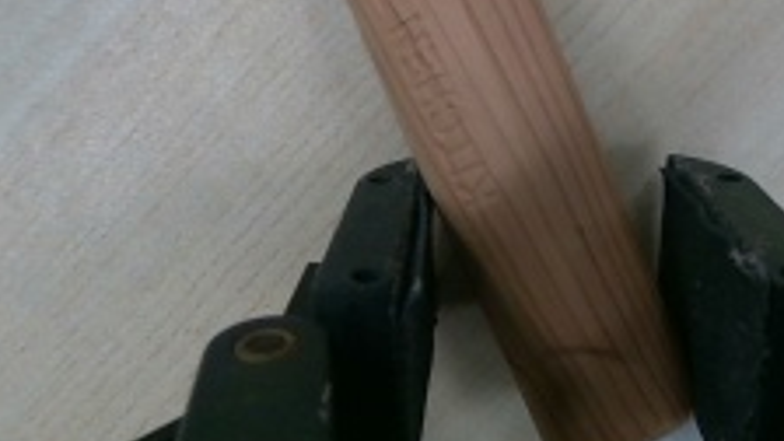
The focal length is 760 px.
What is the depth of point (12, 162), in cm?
10.9
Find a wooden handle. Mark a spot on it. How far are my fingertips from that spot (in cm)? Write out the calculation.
Where the fingertips would meet: pixel (551, 215), depth ≈ 11.4 cm
Wooden handle: pixel (474, 68), depth ≈ 8.5 cm
Ahead = object depth − fingertip depth = 8.5 − 11.4 = -2.9 cm
Right of the fingertips ≈ -1.1 cm
Down from the fingertips ≈ -1.8 cm
Distance = √(ahead² + right² + down²) = √((-2.9)² + (-1.1)² + (-1.8)²) = 3.6 cm
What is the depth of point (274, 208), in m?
0.111
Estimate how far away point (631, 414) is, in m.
0.087
